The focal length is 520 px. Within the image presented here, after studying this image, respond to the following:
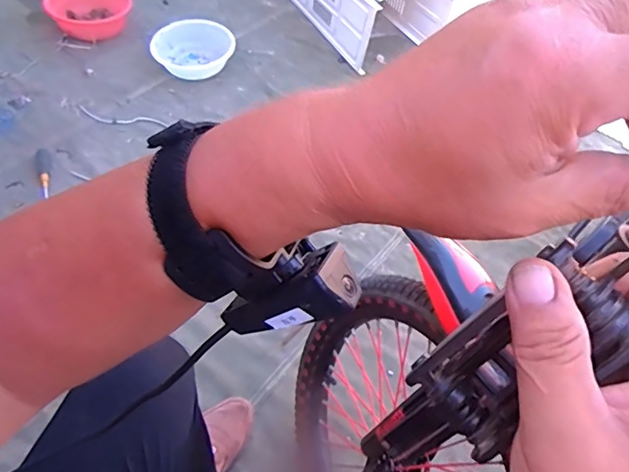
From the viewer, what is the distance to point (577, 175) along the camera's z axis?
179 mm

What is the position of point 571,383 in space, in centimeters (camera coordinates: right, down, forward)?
(8.3, 4.7, 16.9)

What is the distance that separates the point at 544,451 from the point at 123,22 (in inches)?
76.62

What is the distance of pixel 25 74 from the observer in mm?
1647

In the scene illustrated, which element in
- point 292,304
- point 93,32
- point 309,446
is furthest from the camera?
point 93,32

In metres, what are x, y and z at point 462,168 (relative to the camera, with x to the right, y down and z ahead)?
(0.048, -0.022, 0.168)

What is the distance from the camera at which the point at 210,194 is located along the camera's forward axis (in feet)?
0.70

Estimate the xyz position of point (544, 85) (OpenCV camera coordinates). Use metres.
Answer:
(0.067, -0.044, 0.150)

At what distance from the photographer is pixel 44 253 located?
237 millimetres

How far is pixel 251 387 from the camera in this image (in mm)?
1020

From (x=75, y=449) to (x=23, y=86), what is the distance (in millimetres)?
1496

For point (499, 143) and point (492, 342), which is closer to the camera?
point (499, 143)

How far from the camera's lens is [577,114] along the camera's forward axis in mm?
152

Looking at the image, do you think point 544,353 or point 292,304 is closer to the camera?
point 544,353

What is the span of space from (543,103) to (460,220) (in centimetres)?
5.0

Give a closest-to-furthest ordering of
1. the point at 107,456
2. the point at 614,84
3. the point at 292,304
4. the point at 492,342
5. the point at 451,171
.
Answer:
the point at 614,84 → the point at 451,171 → the point at 492,342 → the point at 292,304 → the point at 107,456

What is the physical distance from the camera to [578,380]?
0.559 feet

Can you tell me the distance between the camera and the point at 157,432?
0.54 meters

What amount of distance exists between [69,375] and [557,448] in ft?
0.73

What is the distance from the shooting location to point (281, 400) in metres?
1.05

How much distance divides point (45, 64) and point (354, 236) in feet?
3.92

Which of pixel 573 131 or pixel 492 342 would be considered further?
pixel 492 342

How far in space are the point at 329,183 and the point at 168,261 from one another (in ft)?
0.27
